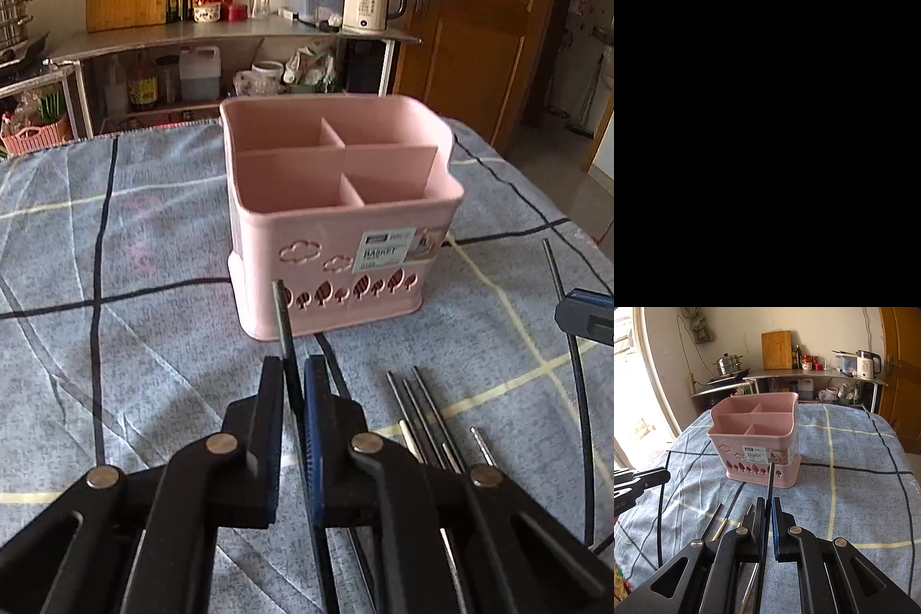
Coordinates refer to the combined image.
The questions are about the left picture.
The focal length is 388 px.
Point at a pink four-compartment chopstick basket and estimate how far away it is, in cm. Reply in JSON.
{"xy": [335, 238], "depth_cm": 22.3}
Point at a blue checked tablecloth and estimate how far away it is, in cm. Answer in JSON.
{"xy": [45, 339], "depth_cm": 24.8}
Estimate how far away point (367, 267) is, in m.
0.250
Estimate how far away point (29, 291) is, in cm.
27.9
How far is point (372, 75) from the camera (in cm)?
132.8
